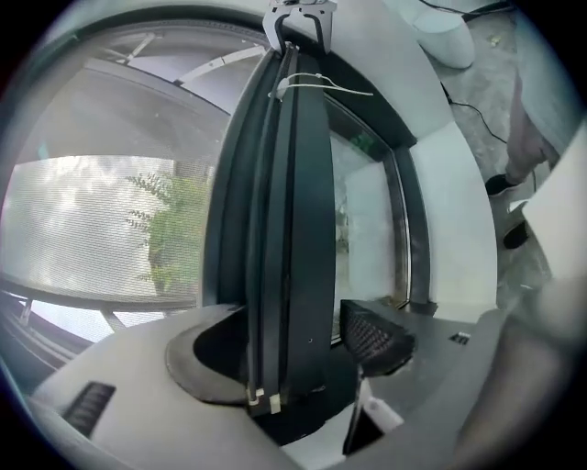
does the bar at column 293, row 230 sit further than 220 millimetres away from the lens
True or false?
False
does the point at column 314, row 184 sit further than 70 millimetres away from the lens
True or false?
True
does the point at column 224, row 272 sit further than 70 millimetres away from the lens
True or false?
True
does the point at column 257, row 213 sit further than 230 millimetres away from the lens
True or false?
False
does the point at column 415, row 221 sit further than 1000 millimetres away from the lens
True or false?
False
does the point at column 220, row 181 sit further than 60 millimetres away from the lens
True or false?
True
